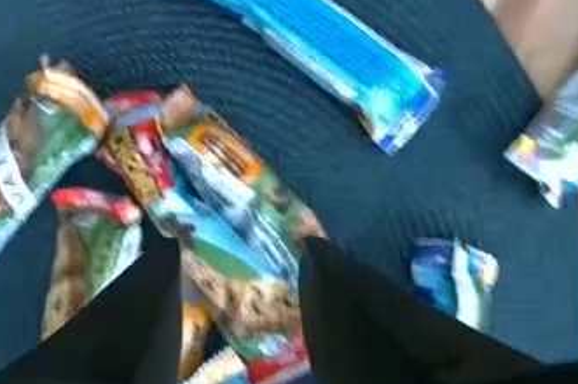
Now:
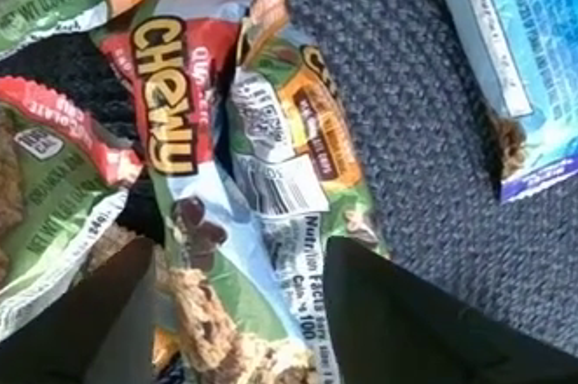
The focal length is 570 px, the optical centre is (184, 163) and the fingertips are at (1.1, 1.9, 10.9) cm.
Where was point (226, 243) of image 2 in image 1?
[197, 231]
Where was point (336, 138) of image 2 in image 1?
[235, 151]
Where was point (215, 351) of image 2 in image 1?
[219, 296]
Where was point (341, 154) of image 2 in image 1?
[242, 158]
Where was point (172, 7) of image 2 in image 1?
[123, 122]
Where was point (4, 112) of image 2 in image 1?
[63, 211]
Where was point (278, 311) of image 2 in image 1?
[248, 261]
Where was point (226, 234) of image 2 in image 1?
[195, 226]
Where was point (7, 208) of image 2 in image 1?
[79, 257]
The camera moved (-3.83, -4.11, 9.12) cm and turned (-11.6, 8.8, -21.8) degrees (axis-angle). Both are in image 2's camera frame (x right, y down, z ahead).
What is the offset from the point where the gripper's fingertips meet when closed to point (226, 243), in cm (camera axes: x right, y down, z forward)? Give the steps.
Match in image 1: (197, 231)
Lens distortion: small
With the camera's turn undone = (197, 231) rotated by (11.6, -8.8, 21.8) degrees = (106, 101)
Disparity in y = 101 - 243 = -142 px
Pixels from centre = 101 - 163 = -62 px
Depth = (focal length * move down - pixels from centre * move ahead) / disparity = (570 * (-4.11) - (-62) * 9.12) / (-142) = (-2342.7 - (-565.44)) / (-142) = -1777.26 / (-142) = 12.5 cm
Right of the camera = (x - centre x) * depth / focal length = (226 - 184) * 12.5 / 570 = 0.9 cm
Down from the camera = (y - centre y) * depth / focal length = (243 - 163) * 12.5 / 570 = 1.8 cm
Offset = (right, down, depth) - fingertips = (0.9, 1.8, 12.5) - (1.1, 1.9, 10.9) = (-0.2, -0.1, 1.6) cm
Would closing now pinch that exact spot? no
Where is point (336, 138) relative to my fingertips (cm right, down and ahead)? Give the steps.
Match in image 1: (235, 151)
Lens distortion: small
With the camera's turn undone = (235, 151) rotated by (11.6, -8.8, 21.8) degrees = (172, 40)
Disparity in x = 172 - 336 = -164 px
Pixels from centre = 172 - 184 = -12 px
Depth = (focal length * move right - pixels from centre * move ahead) / disparity = (570 * (-3.83) - (-12) * 9.12) / (-164) = (-2183.1 - (-109.44)) / (-164) = -2073.66 / (-164) = 12.6 cm
Right of the camera = (x - centre x) * depth / focal length = (336 - 184) * 12.6 / 570 = 3.4 cm
Down from the camera = (y - centre y) * depth / focal length = (138 - 163) * 12.6 / 570 = -0.6 cm
Offset = (right, down, depth) - fingertips = (3.4, -0.6, 12.6) - (1.1, 1.9, 10.9) = (2.3, -2.5, 1.7) cm
Would closing now pinch that exact spot? no
